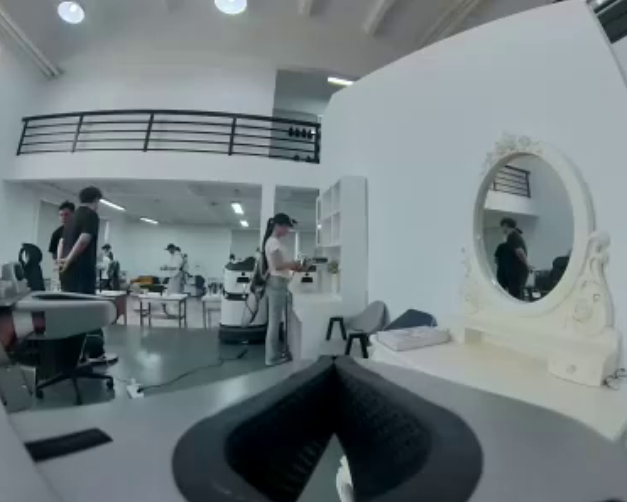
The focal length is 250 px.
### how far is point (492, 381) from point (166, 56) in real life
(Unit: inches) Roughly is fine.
The distance is about 252 inches.

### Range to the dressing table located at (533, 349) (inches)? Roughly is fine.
About 27 inches.

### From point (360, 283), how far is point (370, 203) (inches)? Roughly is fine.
That's roughly 28 inches.

